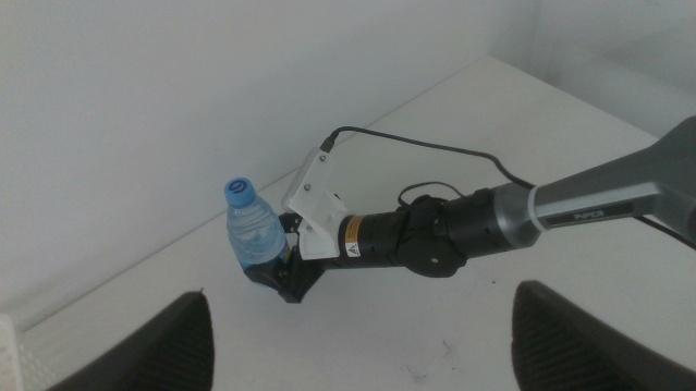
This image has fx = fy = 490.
- closer to viewer point [415, 92] vs point [619, 267]: Point [619, 267].
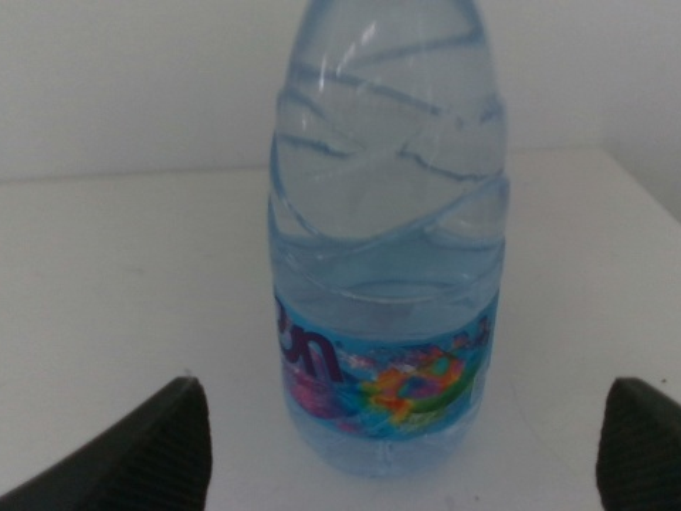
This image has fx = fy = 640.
- closer to viewer point [449, 341] vs point [659, 383]: Point [449, 341].
